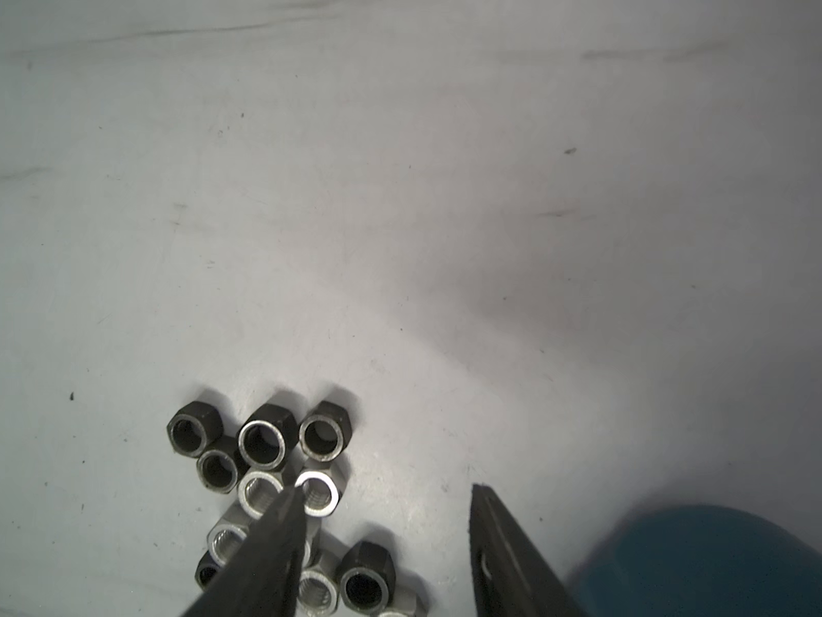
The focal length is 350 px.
Question: Tell me how much farther the gripper must advance to line up with the black nut located at (195, 422). In centimeters, please.
Answer: 5.5 centimeters

Question: Along the approach direction, how far is the small silver nut located at (322, 478) past the fingertips, in centimeters?
Answer: 4.3 centimeters

Question: Sideways adjustment for the small silver nut located at (322, 478), in centimeters?
Answer: 3.1 centimeters to the left

Question: how much do we shift the wrist sideways to center the fingers on the black nut located at (195, 422)
In centimeters, please.
Answer: 8.9 centimeters to the left

